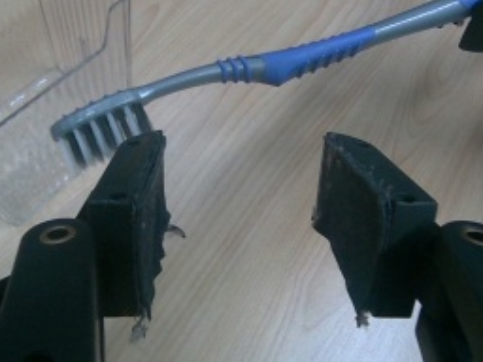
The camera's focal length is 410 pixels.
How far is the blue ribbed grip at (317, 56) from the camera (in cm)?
13.5
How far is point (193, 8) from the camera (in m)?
0.344
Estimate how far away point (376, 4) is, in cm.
36.9
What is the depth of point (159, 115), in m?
0.284
